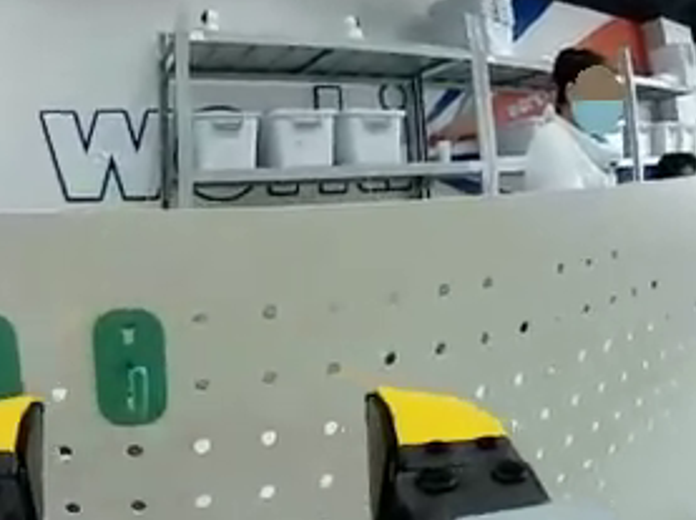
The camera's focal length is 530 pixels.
**Question:** What is the distance between the camera and the surface at (244, 21), in m? Round it.
**Answer:** 2.6 m

**Question:** Estimate depth: the white perforated mounting plate at (433, 317). Report lengths in m. Round it.
**Answer:** 0.2 m

**Question:** Estimate how far from the lens the surface at (445, 280) is. Report lengths in m. Round it.
**Answer:** 0.2 m

**Question:** Which sits further from the lens, the surface at (423, 26) or the surface at (18, 21)?
**Answer:** the surface at (423, 26)

